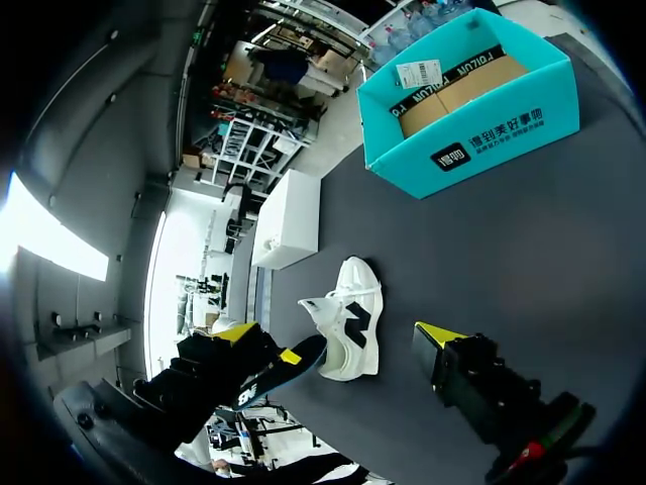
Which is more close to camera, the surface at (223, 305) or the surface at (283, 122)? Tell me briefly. Pretty sure it's the surface at (283, 122).
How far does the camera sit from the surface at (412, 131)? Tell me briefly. Depth: 45 centimetres.
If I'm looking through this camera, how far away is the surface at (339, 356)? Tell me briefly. 41 centimetres.
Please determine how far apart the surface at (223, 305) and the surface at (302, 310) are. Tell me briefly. It's about 352 centimetres.
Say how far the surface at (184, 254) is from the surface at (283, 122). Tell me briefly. Around 319 centimetres, point to point.
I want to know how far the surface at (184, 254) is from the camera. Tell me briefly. About 353 centimetres.
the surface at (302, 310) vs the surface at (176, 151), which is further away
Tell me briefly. The surface at (176, 151) is deeper.
